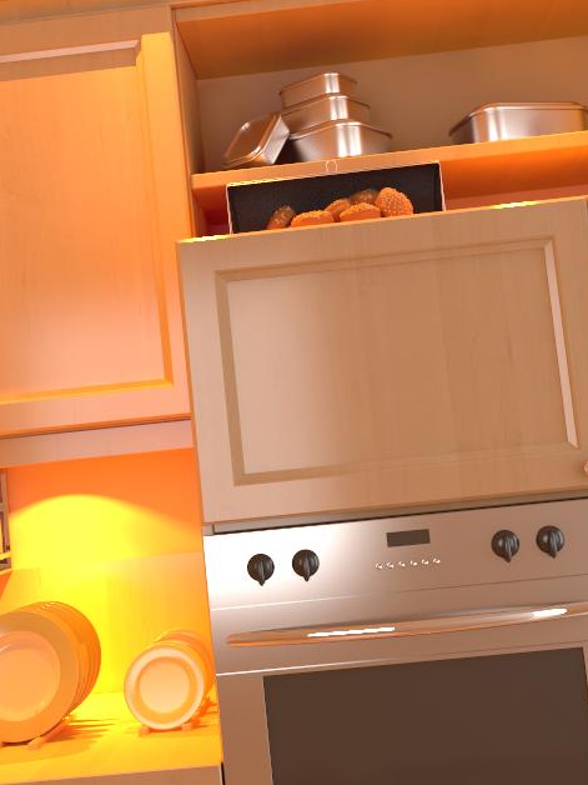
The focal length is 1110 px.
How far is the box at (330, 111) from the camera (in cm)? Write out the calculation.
Edge pixels: (281, 118), (369, 107)
Actual size ≈ 16.8 cm
Size in the image = √((369 - 281)² + (118 - 107)²) = 89 px
Depth = focal length · actual size / size in the image = 1110 · 16.8 / 89 = 209.5 cm
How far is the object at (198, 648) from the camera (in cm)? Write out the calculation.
Edge pixels: (157, 636), (213, 685)
Actual size ≈ 12.5 cm
Size in the image = √((213 - 157)² + (685 - 636)²) = 74 px
Depth = focal length · actual size / size in the image = 1110 · 12.5 / 74 = 187.5 cm
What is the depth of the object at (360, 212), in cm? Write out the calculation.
Edge pixels: (339, 216), (380, 212)
Actual size ≈ 6.5 cm
Size in the image = √((380 - 339)² + (216 - 212)²) = 41 px
Depth = focal length · actual size / size in the image = 1110 · 6.5 / 41 = 176.0 cm
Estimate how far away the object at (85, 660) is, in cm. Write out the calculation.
Edge pixels: (31, 603), (79, 705)
Actual size ≈ 19.1 cm
Size in the image = √((79 - 31)² + (705 - 603)²) = 113 px
Depth = focal length · actual size / size in the image = 1110 · 19.1 / 113 = 187.6 cm
